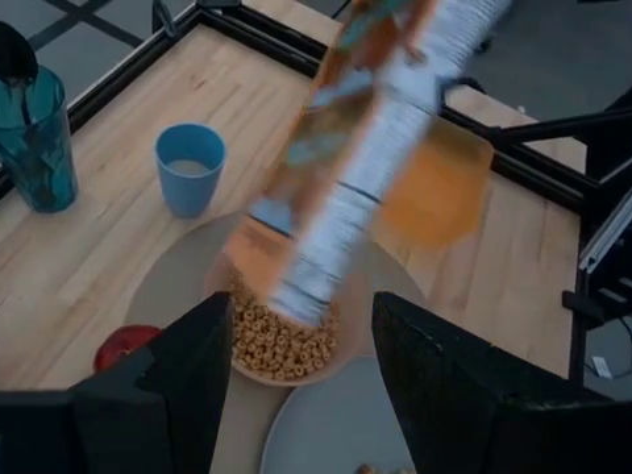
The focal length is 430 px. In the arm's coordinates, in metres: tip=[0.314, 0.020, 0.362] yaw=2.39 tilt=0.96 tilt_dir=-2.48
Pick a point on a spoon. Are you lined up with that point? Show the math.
Spoon: pixel (8, 53)
Going straight down, the gripper lands at: (197, 471)
Gap right in the picture ≈ -0.215 m
Gap up in the picture ≈ 0.310 m
Picture right, in the arm's axes = (cos(yaw), sin(yaw)) = (cos(2.39), sin(2.39)) = (-0.731, 0.683)
Picture up, in the arm's axes = (-sin(yaw), cos(yaw)) = (-0.683, -0.731)
Move = gap right × picture right + gap up × picture up = -0.215 × (-0.731, 0.683) + 0.310 × (-0.683, -0.731) = (-0.055, -0.373) m
New position = tip + move = (0.314, 0.020) + (-0.055, -0.373) = (0.259, -0.353) m
Length of the move = √((-0.055)² + (-0.373)²) = 0.377 m
Lined up (within 0.02 m)? 0.377 ≥ 0.02, so no
